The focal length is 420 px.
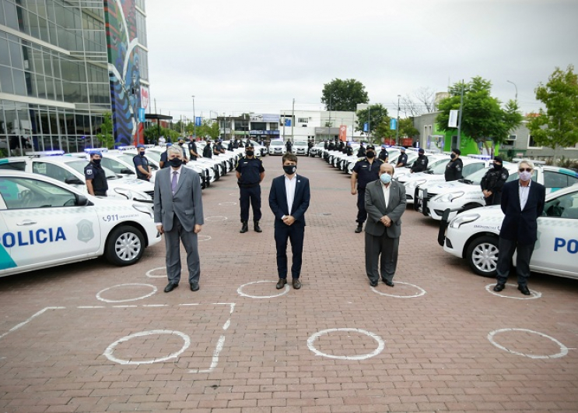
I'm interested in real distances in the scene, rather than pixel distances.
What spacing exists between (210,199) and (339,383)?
1193cm

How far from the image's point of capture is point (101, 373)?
155 inches

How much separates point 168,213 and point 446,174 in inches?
351

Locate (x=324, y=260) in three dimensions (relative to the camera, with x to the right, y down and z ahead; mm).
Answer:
(639, 986, 7695)

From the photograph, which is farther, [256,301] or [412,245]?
[412,245]

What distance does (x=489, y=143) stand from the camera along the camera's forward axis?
126ft

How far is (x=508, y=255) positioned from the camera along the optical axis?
239 inches

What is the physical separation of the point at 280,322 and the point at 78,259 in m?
3.56

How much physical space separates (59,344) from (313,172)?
2303cm

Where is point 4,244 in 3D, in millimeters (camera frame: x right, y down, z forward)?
(-3854, 511, 5711)

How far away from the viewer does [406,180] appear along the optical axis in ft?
45.1

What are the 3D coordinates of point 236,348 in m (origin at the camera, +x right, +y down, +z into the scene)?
(-0.54, 1.48, 4.39)

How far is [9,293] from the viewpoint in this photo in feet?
19.4

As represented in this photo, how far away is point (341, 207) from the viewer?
541 inches

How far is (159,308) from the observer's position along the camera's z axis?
214 inches

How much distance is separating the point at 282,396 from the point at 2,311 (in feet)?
13.0

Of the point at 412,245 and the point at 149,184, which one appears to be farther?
the point at 149,184

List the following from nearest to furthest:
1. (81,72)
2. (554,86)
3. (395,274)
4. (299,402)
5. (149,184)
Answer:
1. (299,402)
2. (395,274)
3. (149,184)
4. (554,86)
5. (81,72)

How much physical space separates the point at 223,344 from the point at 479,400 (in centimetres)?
249

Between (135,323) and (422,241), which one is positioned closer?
(135,323)

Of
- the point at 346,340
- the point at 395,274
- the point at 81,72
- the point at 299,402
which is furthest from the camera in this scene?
the point at 81,72

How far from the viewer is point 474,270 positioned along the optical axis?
6.96 m

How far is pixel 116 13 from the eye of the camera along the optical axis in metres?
31.0
